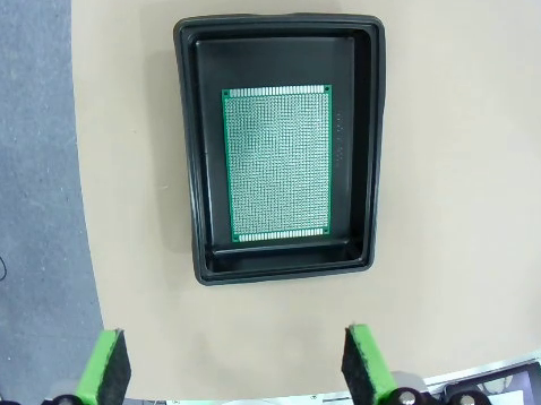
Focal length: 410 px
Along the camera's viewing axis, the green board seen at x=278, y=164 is 301 millimeters out.
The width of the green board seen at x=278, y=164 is 79 millimeters.
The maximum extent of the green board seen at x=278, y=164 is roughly 118 millimeters.
